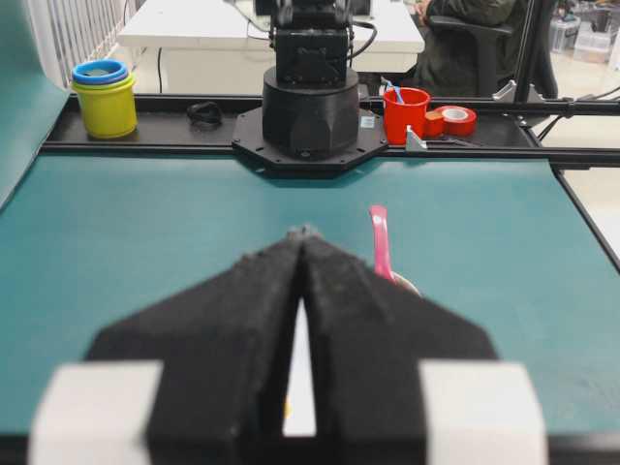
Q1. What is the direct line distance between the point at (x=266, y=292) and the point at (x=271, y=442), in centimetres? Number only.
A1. 2.0

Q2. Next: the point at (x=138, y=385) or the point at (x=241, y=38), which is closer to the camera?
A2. point at (x=138, y=385)

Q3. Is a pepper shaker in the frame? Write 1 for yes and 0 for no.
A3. 0

